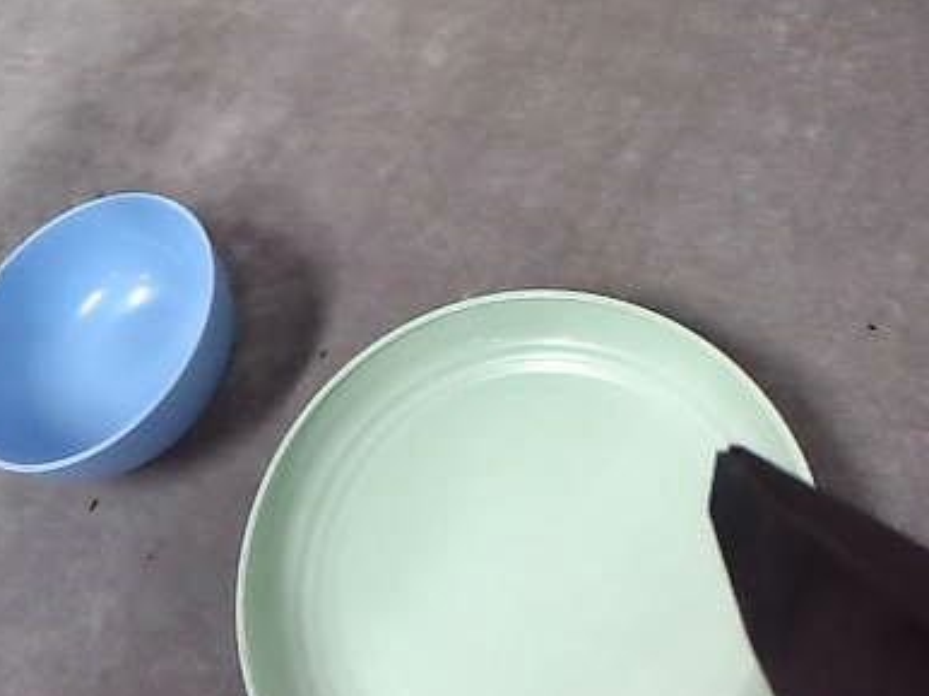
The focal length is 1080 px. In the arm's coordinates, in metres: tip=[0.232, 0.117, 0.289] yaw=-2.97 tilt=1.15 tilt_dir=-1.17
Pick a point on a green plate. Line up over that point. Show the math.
Green plate: at (489, 612)
Where the gripper would land: below the image
Error right in the image ≈ -0.063 m
Error up in the image ≈ 0.089 m
Image right, in the arm's axes = (cos(yaw), sin(yaw)) = (cos(-2.97), sin(-2.97)) = (-0.985, -0.171)
Image up, in the arm's axes = (-sin(yaw), cos(yaw)) = (0.171, -0.985)
Move = error right · image right + error up · image up = -0.063 · (-0.985, -0.171) + 0.089 · (0.171, -0.985) = (0.077, -0.077) m
Goal = tip + move = (0.232, 0.117) + (0.077, -0.077) = (0.309, 0.040) m
Distance to move = √(0.077² + (-0.077)²) = 0.109 m
Lined up already (within 0.02 m)? 0.109 ≥ 0.02, so no
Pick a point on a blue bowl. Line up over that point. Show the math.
Blue bowl: at (92, 345)
Where the gripper would land: below the image
Error right in the image ≈ -0.242 m
Error up in the image ≈ 0.246 m
Image right, in the arm's axes = (cos(yaw), sin(yaw)) = (cos(-2.97), sin(-2.97)) = (-0.985, -0.171)
Image up, in the arm's axes = (-sin(yaw), cos(yaw)) = (0.171, -0.985)
Move = error right · image right + error up · image up = -0.242 · (-0.985, -0.171) + 0.246 · (0.171, -0.985) = (0.280, -0.201) m
Goal = tip + move = (0.232, 0.117) + (0.280, -0.201) = (0.512, -0.084) m
Distance to move = √(0.280² + (-0.201)²) = 0.345 m
Lined up already (within 0.02 m)? 0.345 ≥ 0.02, so no
